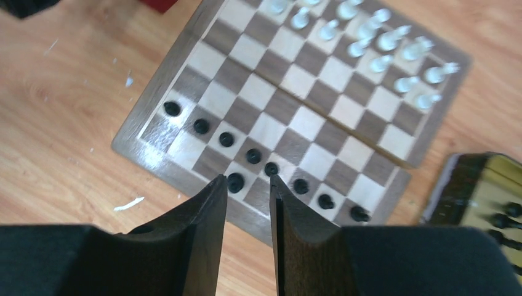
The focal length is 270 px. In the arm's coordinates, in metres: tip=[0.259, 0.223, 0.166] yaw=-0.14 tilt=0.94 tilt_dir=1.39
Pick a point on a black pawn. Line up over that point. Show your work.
Black pawn: pixel (234, 180)
Where the gripper would land: (245, 174)
Gap right in the image ~ -0.010 m
Gap up in the image ~ -0.005 m
Image right, in the arm's axes = (cos(yaw), sin(yaw)) = (cos(-0.14), sin(-0.14)) = (0.990, -0.140)
Image up, in the arm's axes = (-sin(yaw), cos(yaw)) = (0.140, 0.990)
Move = gap right * image right + gap up * image up = -0.010 * (0.990, -0.140) + (-0.005) * (0.140, 0.990) = (-0.011, -0.004) m
Target = tip + move = (0.259, 0.223) + (-0.011, -0.004) = (0.248, 0.219) m
Distance to move = sqrt((-0.011)**2 + (-0.004)**2) = 0.012 m
Lined up before the move (within 0.02 m)? 0.012 < 0.02, so yes
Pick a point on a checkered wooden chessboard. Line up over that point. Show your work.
Checkered wooden chessboard: pixel (303, 63)
Where the gripper would land: (245, 174)
Gap right in the image ~ 0.061 m
Gap up in the image ~ 0.117 m
Image right, in the arm's axes = (cos(yaw), sin(yaw)) = (cos(-0.14), sin(-0.14)) = (0.990, -0.140)
Image up, in the arm's axes = (-sin(yaw), cos(yaw)) = (0.140, 0.990)
Move = gap right * image right + gap up * image up = 0.061 * (0.990, -0.140) + 0.117 * (0.140, 0.990) = (0.077, 0.107) m
Target = tip + move = (0.259, 0.223) + (0.077, 0.107) = (0.336, 0.330) m
Distance to move = sqrt(0.077**2 + 0.107**2) = 0.132 m
Lined up before the move (within 0.02 m)? 0.132 >= 0.02, so no
